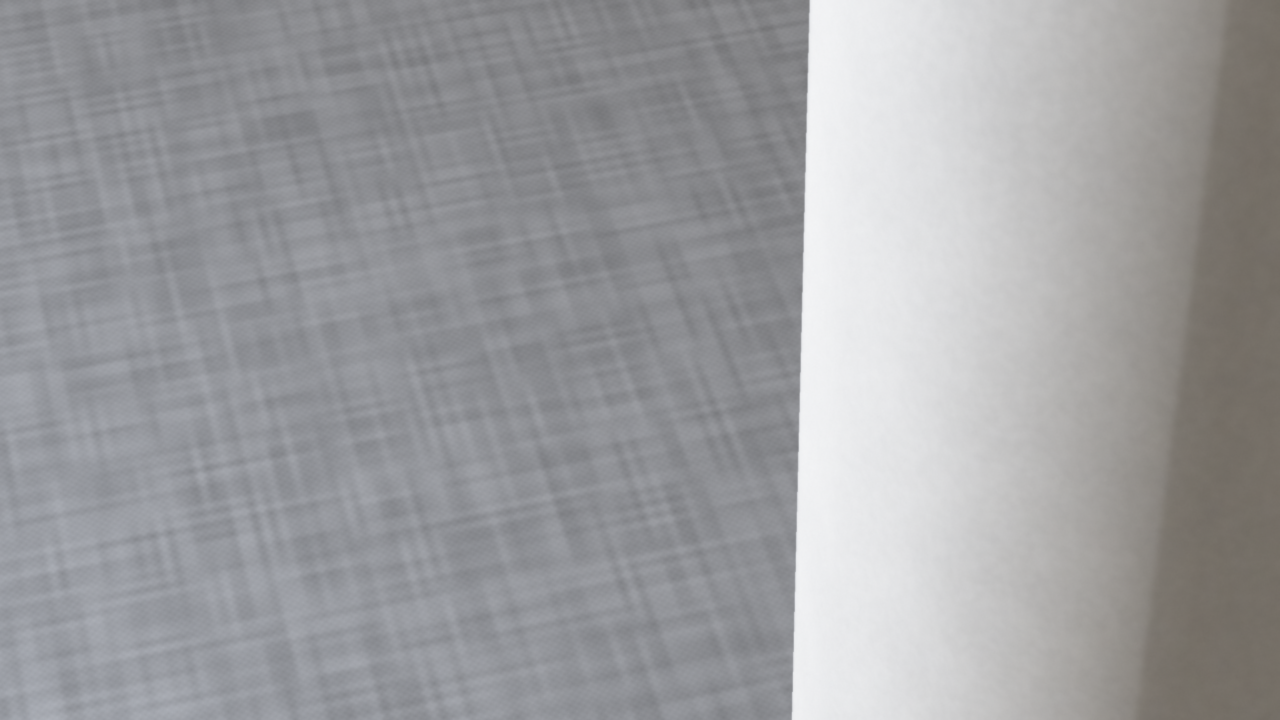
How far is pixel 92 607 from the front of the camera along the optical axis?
3.383 ft

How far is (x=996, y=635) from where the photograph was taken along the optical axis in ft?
0.908

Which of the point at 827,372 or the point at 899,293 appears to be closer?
the point at 899,293

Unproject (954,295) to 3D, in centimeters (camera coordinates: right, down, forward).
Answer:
(2.5, -0.5, 25.7)

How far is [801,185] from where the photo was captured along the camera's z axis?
1169 mm

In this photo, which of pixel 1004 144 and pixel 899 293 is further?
pixel 899 293

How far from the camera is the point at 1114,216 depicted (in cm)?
24.2

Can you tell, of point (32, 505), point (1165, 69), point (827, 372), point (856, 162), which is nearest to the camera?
point (1165, 69)

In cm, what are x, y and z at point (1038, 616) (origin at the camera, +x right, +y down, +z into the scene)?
(3.3, 2.1, 27.3)

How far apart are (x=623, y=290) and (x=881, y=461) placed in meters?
0.855

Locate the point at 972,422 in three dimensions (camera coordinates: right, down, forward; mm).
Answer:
(27, 5, 263)

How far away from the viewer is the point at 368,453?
107.8 cm

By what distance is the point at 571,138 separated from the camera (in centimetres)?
118.7

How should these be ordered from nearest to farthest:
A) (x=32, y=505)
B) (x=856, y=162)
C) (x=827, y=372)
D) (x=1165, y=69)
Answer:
1. (x=1165, y=69)
2. (x=856, y=162)
3. (x=827, y=372)
4. (x=32, y=505)

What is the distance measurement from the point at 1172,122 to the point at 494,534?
32.51 inches

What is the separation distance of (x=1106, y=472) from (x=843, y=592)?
0.135ft

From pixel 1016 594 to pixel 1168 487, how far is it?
0.021 m

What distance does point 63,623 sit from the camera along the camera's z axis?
1.027m

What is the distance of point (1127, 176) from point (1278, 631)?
48 millimetres

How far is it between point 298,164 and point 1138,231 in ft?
3.118

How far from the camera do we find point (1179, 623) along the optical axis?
26.7 centimetres

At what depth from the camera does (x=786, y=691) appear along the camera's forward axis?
1.008m
